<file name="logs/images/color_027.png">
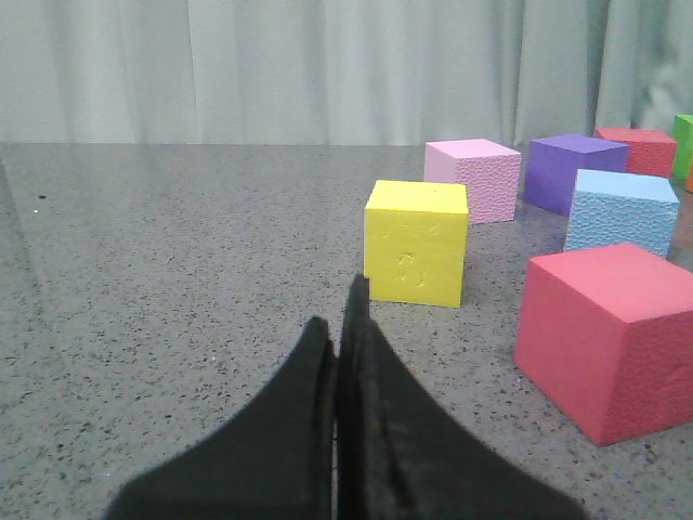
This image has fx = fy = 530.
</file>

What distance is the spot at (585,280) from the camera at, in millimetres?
230 millimetres.
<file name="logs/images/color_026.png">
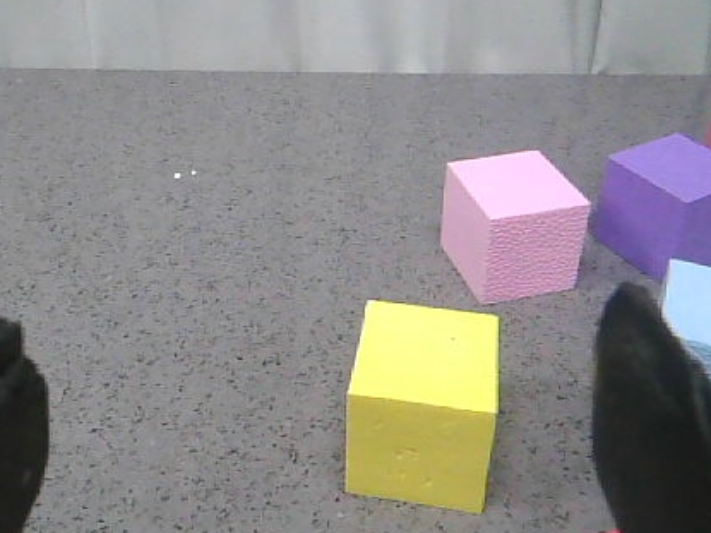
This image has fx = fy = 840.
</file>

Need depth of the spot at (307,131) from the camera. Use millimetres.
650 millimetres.
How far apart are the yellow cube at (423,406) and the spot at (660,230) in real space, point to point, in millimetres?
222 millimetres.
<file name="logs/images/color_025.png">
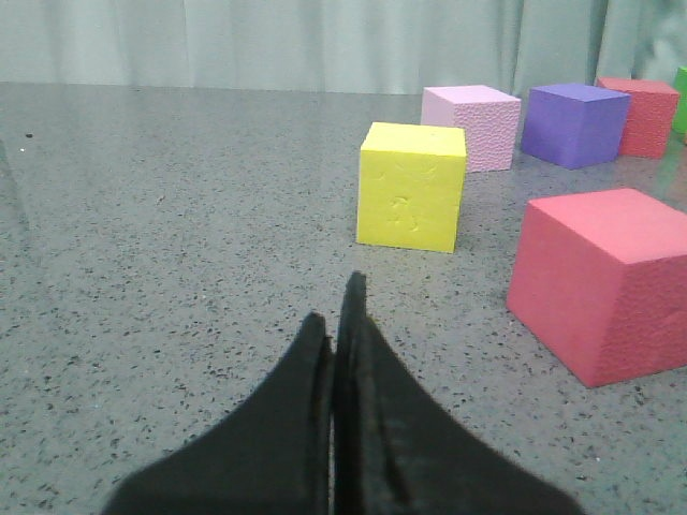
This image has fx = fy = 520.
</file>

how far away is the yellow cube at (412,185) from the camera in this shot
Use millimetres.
304 millimetres.
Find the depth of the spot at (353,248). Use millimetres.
321 millimetres.
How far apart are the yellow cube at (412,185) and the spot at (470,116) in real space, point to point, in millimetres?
152 millimetres.
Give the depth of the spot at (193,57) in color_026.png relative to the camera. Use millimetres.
729 millimetres.
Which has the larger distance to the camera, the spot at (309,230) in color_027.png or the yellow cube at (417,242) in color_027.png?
The spot at (309,230) in color_027.png.
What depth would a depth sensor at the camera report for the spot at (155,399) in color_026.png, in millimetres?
422 millimetres.
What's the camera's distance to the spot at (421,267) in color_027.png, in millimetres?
319 millimetres.
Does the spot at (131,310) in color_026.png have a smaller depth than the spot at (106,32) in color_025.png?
Yes.
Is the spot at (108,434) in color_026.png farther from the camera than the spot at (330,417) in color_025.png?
Yes.
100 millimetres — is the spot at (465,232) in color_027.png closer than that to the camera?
No.
